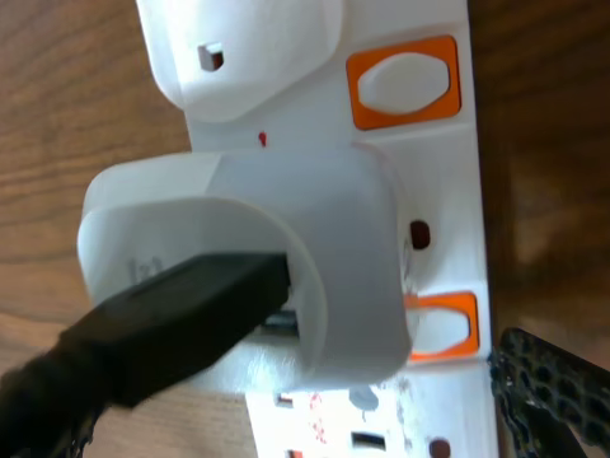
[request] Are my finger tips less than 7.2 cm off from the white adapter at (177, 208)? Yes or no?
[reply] yes
